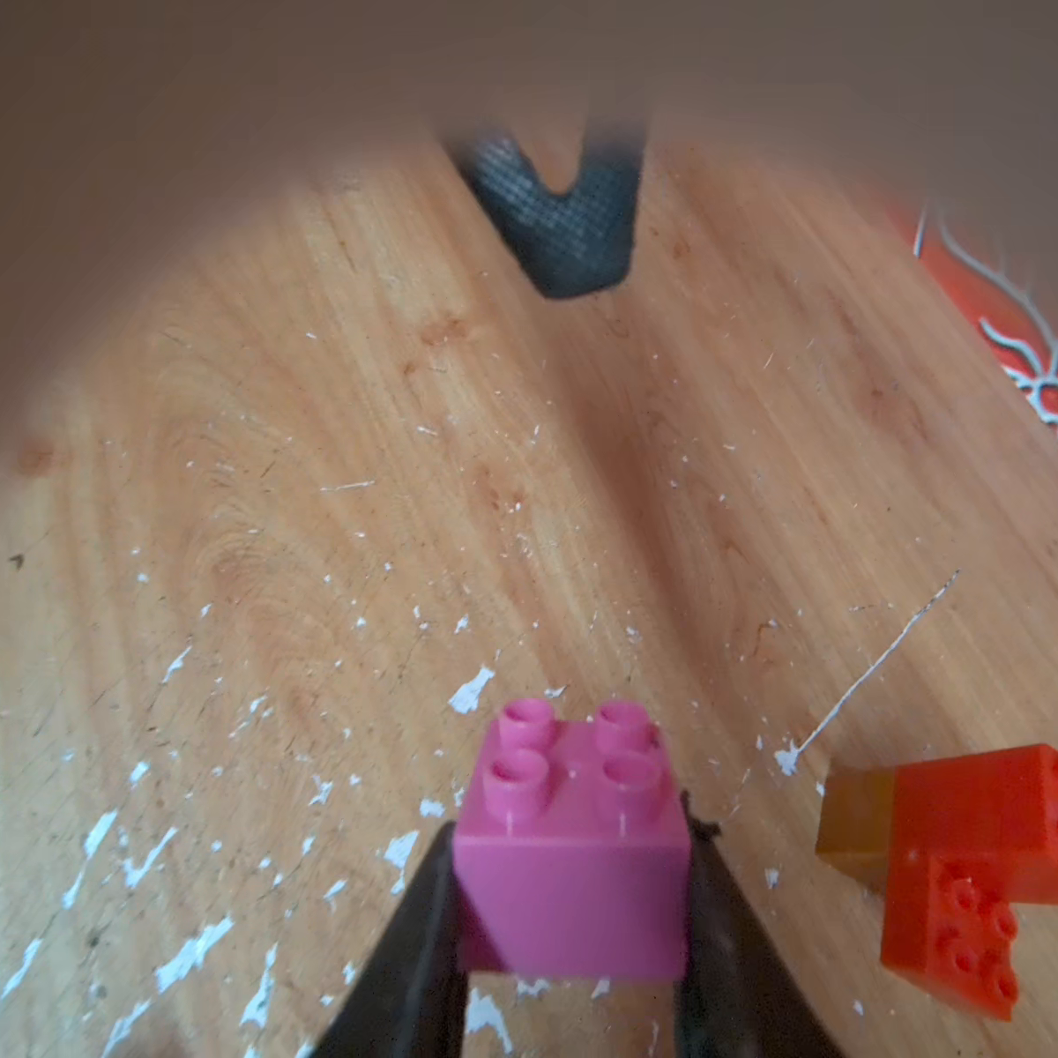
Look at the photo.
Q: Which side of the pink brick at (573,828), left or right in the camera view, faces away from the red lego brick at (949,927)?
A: left
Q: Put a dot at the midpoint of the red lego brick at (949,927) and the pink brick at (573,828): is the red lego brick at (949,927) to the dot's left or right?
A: right
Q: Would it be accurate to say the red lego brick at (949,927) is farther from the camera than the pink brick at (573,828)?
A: yes
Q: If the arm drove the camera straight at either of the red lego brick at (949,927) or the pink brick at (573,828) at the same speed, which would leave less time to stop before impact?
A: the pink brick
